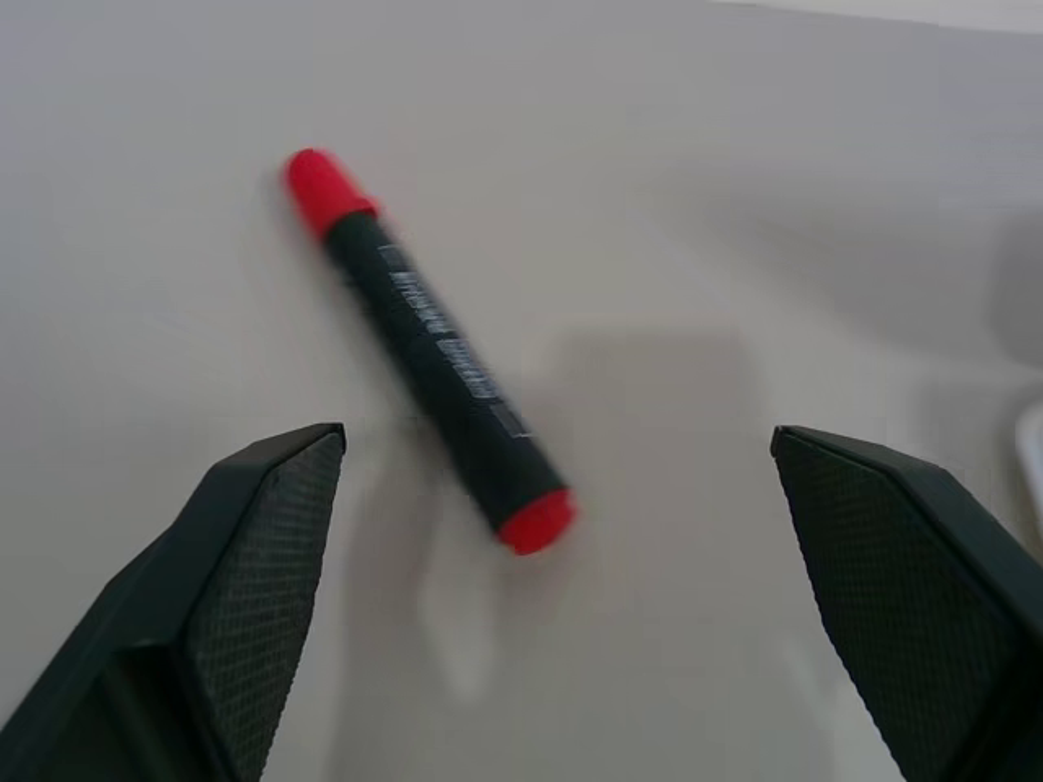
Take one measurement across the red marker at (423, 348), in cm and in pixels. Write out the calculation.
Actual size ≈ 1.5 cm
Opposite edges: (397, 366), (456, 326)
Apparent size = √((456 − 397)² + (366 − 326)²) = 71 px
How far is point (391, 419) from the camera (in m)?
0.14
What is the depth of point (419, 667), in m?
0.11
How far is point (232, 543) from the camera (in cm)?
6.4
